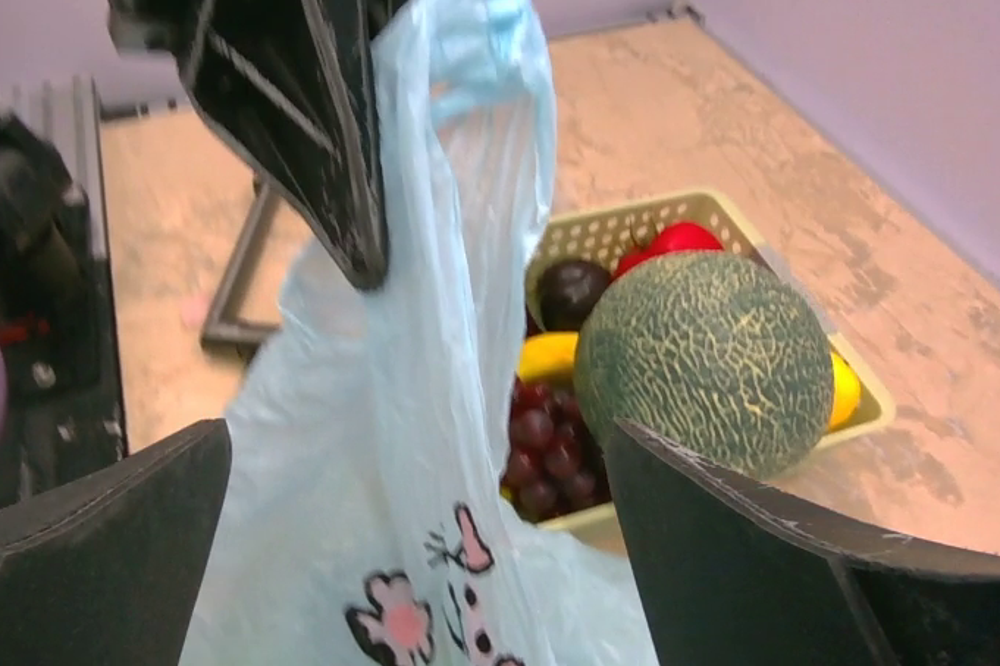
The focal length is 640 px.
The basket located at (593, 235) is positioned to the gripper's right.
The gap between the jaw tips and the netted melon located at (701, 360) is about 0.168 m.
